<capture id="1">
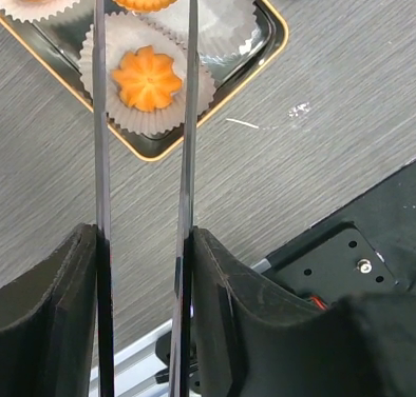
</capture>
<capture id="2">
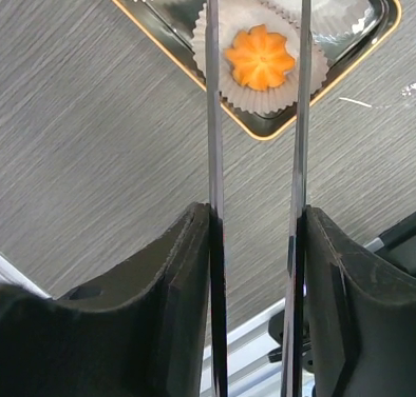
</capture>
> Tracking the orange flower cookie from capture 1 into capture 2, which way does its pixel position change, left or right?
Right
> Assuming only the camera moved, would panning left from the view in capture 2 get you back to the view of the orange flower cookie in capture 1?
No
